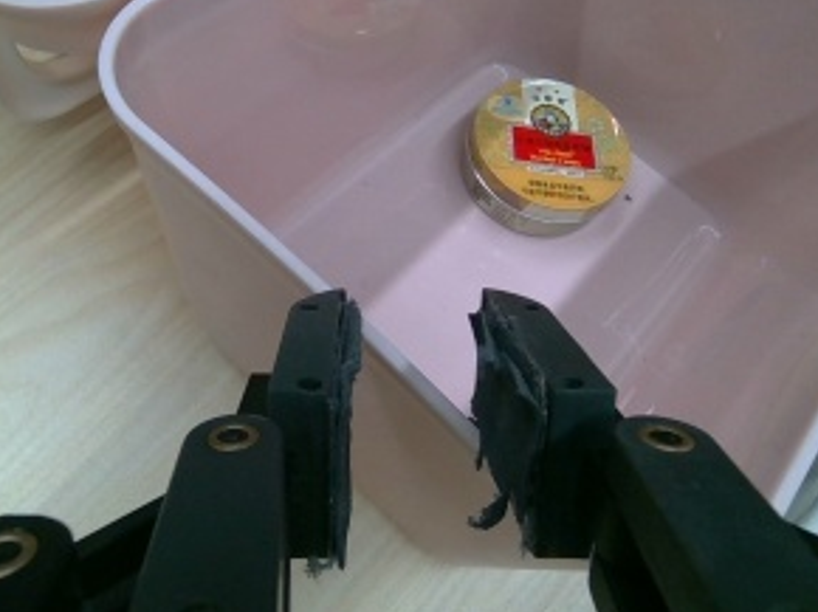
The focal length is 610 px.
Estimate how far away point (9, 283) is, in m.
0.234
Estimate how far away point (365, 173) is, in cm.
27.0
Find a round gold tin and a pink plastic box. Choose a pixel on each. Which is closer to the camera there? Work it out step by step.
Round gold tin: at (545, 145), depth ≈ 26.0 cm
Pink plastic box: at (294, 83), depth ≈ 19.7 cm
Depths: 19.7 < 26.0
Closer to the camera: pink plastic box
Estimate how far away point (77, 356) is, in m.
0.227
